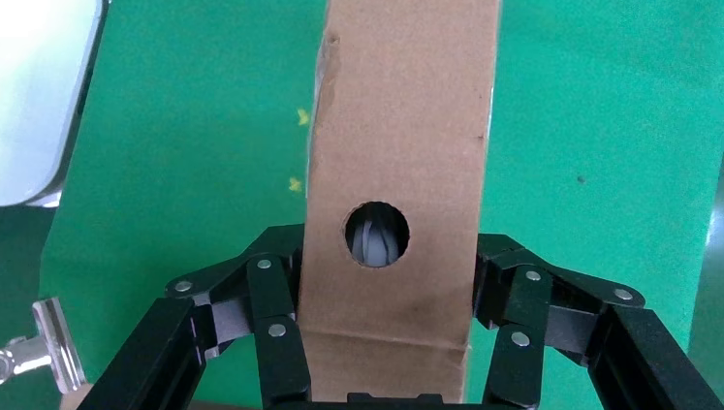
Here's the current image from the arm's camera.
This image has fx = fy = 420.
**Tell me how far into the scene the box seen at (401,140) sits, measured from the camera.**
~12.1 centimeters

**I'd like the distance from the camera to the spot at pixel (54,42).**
~36.3 centimeters

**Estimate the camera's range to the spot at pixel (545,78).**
~38.9 centimeters

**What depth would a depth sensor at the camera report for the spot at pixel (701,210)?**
~40.0 centimeters

